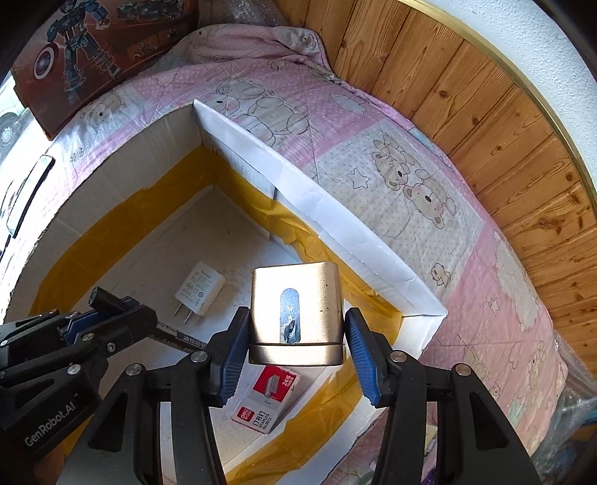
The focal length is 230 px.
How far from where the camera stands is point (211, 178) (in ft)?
0.70

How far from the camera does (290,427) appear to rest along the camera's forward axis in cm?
15.1

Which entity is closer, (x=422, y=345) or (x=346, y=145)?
(x=422, y=345)

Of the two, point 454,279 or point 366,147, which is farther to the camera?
point 366,147

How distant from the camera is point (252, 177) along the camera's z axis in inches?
5.98

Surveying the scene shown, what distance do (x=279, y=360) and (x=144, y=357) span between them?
0.565 ft

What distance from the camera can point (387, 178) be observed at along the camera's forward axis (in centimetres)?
28.5

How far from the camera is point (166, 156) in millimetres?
148

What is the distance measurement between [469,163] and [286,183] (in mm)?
365

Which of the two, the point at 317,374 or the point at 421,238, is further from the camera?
the point at 421,238

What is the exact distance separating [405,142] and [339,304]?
13.23 inches

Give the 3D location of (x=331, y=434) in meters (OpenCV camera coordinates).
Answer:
(0.021, 0.112, 0.108)

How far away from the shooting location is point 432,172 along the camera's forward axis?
307 mm

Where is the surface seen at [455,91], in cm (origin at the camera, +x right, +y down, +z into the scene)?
(23.9, -24.7, 22.2)

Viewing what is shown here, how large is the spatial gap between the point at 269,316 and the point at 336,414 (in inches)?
3.58

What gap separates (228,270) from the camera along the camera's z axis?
0.707 feet

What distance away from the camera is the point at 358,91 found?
0.34 metres

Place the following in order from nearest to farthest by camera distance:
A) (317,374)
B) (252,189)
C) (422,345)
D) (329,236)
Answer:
(422,345), (329,236), (252,189), (317,374)

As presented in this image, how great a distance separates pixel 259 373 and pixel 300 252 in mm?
112

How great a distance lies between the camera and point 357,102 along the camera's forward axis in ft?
1.09

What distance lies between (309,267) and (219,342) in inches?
2.09

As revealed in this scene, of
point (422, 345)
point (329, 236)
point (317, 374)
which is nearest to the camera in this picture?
point (422, 345)

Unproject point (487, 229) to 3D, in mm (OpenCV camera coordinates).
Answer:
(329, -41, 297)
